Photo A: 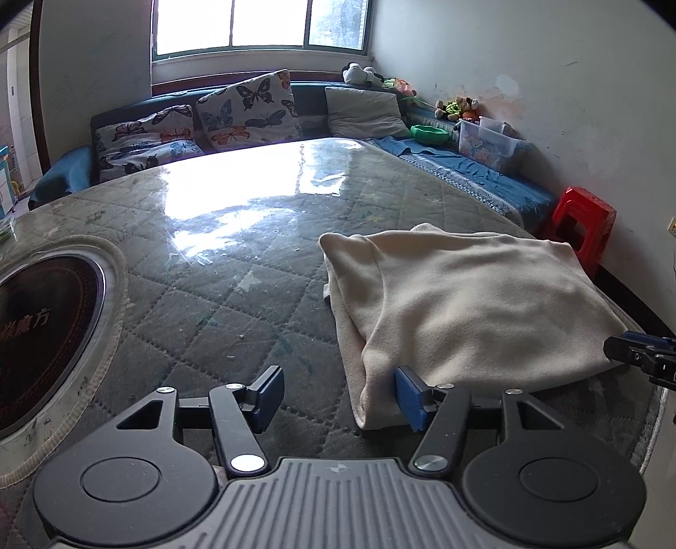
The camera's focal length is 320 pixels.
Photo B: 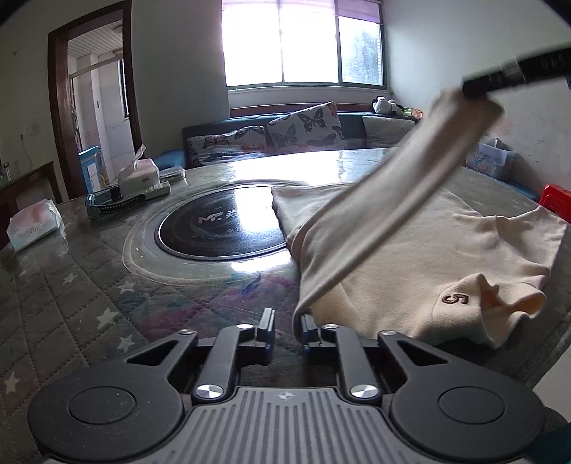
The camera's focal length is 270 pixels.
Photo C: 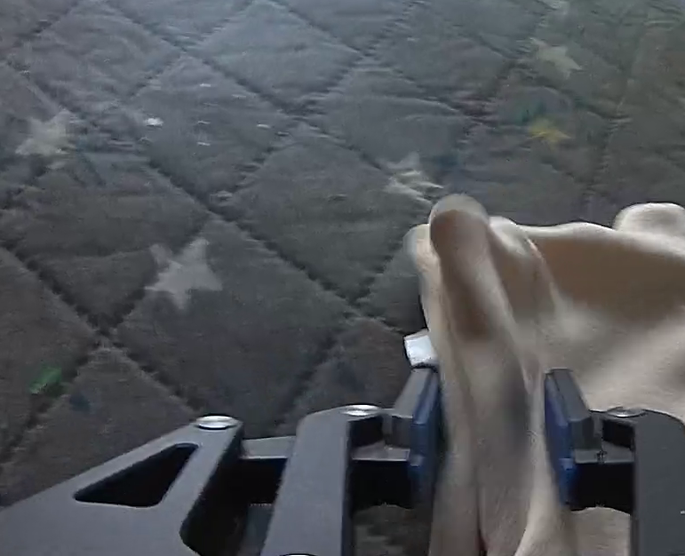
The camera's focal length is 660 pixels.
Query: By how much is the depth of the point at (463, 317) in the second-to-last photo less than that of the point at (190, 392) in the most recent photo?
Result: 4.6 centimeters
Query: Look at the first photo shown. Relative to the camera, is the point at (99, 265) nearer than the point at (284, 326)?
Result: nope
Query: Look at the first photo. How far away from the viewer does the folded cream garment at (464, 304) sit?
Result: about 20.2 centimeters
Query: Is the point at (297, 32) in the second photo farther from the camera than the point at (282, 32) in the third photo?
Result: yep
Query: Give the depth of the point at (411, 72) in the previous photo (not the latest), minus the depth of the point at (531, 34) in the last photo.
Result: 194.4 centimeters
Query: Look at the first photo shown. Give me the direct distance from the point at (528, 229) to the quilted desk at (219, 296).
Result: about 155.6 centimeters
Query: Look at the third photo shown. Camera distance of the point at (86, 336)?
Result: about 18.4 centimeters
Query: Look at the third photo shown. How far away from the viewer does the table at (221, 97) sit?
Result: about 25.4 centimeters
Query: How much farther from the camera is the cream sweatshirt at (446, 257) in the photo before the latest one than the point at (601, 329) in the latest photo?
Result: 4.4 centimeters
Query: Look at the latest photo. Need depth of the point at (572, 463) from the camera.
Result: about 10.1 centimeters
